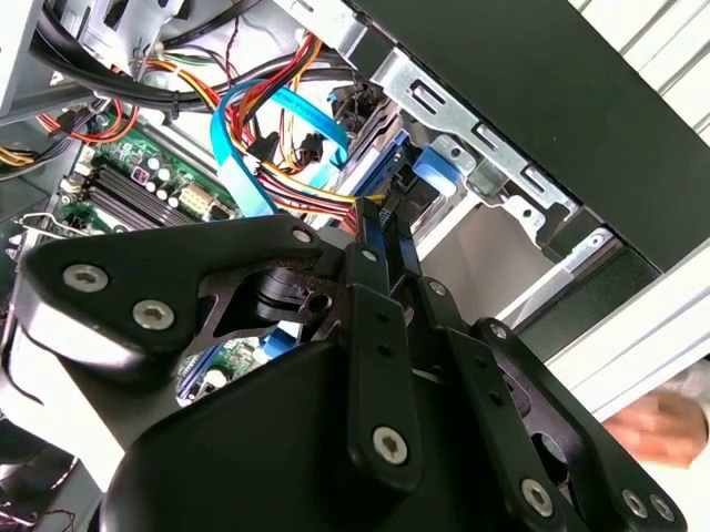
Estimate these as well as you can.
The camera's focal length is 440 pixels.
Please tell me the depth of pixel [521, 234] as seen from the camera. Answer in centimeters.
Looks like 22.0 cm.
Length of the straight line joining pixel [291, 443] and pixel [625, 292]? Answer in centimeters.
About 14.7 cm apart.
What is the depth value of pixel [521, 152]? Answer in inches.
That's 5.7 in.
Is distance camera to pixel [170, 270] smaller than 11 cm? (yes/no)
Yes.
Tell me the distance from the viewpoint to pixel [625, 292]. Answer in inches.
Its depth is about 6.3 in.
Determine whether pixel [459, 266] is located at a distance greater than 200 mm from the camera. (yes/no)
Yes.
